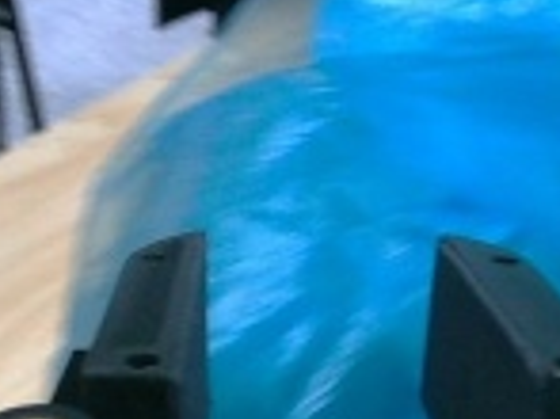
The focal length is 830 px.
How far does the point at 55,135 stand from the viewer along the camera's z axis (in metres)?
0.54

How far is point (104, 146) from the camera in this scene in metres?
0.53

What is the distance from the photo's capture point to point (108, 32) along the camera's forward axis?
196.0cm

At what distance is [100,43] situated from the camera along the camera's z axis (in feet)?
6.28

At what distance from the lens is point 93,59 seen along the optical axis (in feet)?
6.07

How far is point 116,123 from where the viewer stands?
55.0cm

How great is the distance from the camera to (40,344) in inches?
15.38

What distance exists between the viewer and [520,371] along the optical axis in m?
0.08

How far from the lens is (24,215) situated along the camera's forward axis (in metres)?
0.47
